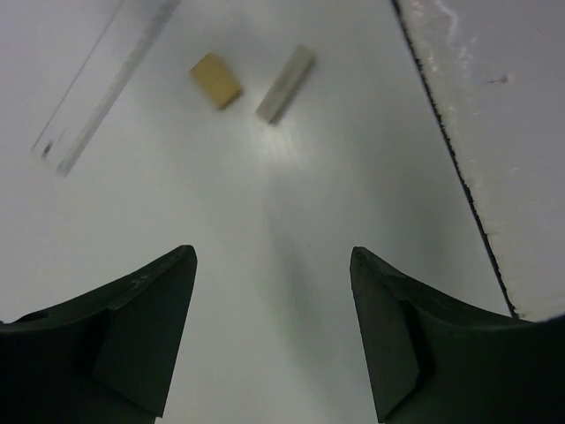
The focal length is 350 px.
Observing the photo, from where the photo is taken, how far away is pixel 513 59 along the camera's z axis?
0.216 metres

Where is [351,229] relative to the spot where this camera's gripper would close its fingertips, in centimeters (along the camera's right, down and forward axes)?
(5.5, -0.7, 10.2)

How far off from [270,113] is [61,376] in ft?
0.640

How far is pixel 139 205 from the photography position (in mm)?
269

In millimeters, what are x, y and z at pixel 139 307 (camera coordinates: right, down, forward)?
(-41, 26, 96)

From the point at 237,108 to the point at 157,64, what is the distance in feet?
0.219

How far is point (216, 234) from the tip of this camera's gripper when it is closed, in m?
0.125

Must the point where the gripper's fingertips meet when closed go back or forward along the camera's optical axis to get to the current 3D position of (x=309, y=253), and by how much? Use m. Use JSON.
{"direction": "forward", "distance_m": 0.109}

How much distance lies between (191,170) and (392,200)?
149mm

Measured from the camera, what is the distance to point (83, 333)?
0.070m

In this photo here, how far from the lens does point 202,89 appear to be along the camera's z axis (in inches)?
9.35

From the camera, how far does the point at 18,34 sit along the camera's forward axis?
25.7 centimetres

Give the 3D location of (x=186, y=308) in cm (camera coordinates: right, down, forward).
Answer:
(-4.1, 3.8, 14.2)

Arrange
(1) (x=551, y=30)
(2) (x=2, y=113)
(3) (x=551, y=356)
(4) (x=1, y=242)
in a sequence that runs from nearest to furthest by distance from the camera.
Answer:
(3) (x=551, y=356), (1) (x=551, y=30), (2) (x=2, y=113), (4) (x=1, y=242)

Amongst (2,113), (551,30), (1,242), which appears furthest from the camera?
(1,242)

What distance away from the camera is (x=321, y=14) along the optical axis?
228mm

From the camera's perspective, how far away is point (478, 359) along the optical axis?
0.052m

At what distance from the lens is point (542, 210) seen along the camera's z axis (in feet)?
0.756

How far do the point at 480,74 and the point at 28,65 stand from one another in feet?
1.067

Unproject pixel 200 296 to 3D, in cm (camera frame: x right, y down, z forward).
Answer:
(-6.7, 6.4, 27.6)

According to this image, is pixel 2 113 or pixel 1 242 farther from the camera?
pixel 1 242

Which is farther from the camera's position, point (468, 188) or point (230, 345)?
point (230, 345)

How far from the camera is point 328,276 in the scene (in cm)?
26.0

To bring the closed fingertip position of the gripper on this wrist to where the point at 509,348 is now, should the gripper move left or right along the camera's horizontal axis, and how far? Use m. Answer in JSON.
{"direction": "right", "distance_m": 0.036}

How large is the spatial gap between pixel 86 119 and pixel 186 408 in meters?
0.253

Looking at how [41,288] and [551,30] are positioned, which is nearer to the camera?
[551,30]

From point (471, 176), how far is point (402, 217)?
0.053 m
